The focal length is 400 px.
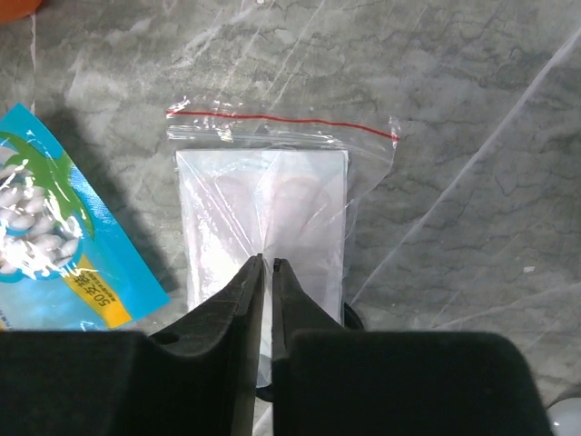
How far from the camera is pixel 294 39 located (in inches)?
5.61

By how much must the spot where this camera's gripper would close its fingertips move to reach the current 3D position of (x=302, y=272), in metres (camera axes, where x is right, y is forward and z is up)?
(0.013, 0.010, -0.004)

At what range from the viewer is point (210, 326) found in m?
0.081

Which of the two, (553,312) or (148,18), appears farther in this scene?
(553,312)

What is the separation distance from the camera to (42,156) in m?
0.147

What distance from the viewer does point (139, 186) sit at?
16.2cm

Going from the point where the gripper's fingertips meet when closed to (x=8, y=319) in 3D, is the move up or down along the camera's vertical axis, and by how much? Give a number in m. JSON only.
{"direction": "down", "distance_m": 0.026}

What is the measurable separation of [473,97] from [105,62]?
13.9cm

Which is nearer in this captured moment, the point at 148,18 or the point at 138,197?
the point at 148,18

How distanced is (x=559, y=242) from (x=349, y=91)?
104mm

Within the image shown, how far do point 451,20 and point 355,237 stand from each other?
8.7cm

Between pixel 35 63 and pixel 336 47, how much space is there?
11.6 cm

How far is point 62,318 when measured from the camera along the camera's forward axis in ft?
0.545

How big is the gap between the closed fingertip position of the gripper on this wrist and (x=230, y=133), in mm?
53

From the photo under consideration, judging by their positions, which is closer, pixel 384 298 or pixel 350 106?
pixel 350 106

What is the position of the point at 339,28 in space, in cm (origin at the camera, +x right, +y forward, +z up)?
(1.7, 14.1, 6.8)

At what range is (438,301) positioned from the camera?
0.169 metres

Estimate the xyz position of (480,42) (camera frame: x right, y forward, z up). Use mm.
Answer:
(67, 140, 62)

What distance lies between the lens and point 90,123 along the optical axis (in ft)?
0.509

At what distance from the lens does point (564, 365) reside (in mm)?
175

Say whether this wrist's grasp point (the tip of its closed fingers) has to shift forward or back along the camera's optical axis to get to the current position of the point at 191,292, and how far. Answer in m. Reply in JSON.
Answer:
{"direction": "forward", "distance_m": 0.022}

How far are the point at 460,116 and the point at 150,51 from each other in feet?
0.390

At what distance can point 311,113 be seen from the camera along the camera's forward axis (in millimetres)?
150

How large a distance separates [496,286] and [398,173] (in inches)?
2.55

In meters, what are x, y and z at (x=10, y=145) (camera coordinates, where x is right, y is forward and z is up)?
(-0.107, 0.146, 0.028)
